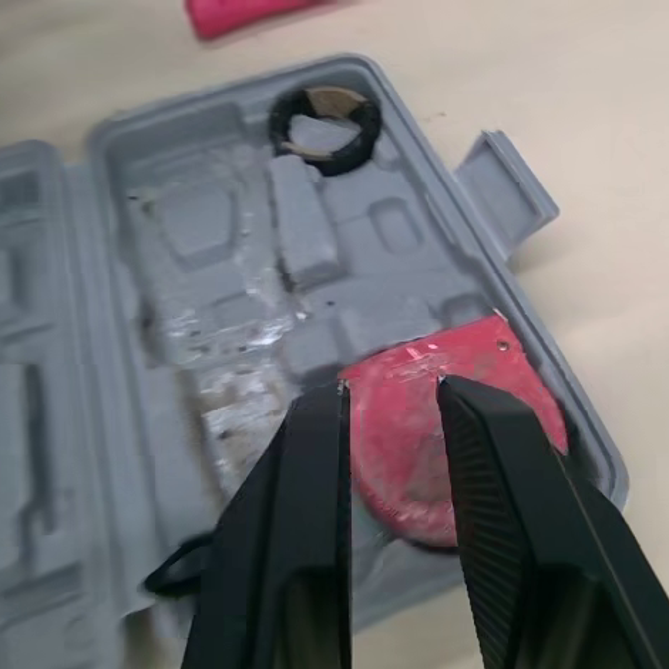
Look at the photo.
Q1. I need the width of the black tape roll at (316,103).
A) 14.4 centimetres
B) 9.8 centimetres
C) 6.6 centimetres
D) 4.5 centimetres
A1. D

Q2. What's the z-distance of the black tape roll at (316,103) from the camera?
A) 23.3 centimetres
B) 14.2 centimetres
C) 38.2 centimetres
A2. A

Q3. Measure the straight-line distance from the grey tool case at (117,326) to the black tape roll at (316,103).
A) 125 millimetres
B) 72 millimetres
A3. A

